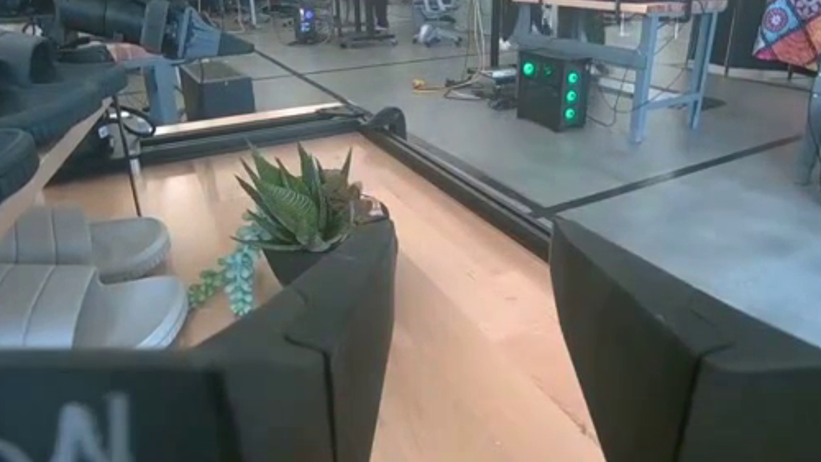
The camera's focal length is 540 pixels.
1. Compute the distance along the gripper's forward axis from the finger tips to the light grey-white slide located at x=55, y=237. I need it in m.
0.265
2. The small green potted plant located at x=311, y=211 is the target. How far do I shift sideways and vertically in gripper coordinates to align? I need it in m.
0.088 left; 0.102 down
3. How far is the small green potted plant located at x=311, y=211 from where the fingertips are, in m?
0.274
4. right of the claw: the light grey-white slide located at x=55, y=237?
No.
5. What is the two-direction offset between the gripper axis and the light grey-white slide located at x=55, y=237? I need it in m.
0.294 left; 0.138 down
